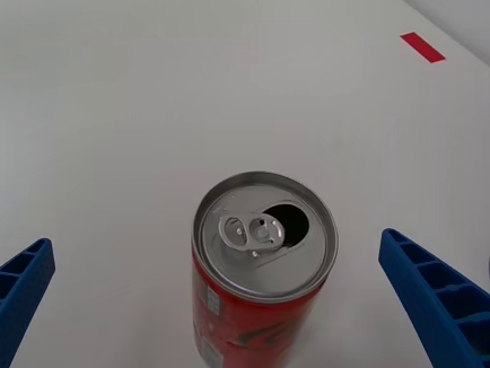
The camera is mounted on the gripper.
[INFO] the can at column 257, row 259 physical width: 4.6 cm
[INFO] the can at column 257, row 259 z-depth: 15.0 cm
